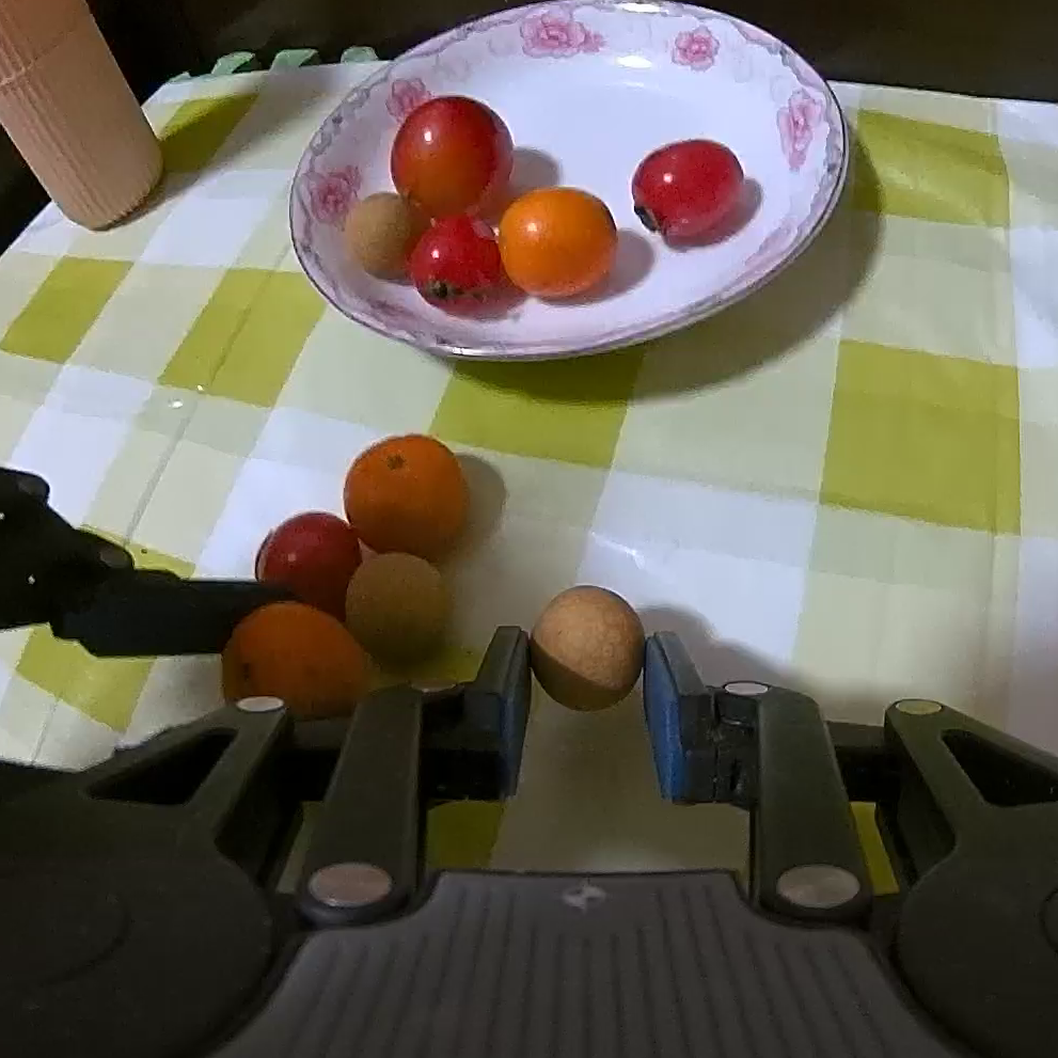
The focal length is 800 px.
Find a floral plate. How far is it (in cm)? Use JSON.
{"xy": [596, 82], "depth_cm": 29.4}
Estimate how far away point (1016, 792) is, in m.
0.071
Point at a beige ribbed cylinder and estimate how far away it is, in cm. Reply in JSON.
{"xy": [68, 82], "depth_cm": 25.2}
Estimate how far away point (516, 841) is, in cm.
17.3
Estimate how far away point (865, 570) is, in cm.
19.3
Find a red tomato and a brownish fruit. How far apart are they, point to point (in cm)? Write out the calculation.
Red tomato: at (311, 554), depth ~ 19.5 cm
Brownish fruit: at (589, 641), depth ~ 14.7 cm
Gap across the image ~ 7.2 cm
Depth gap = 19.5 - 14.7 = 4.8 cm
Total distance = sqrt(gap across the image**2 + depth gap**2) = sqrt(7.2**2 + 4.8**2) = 8.7 cm
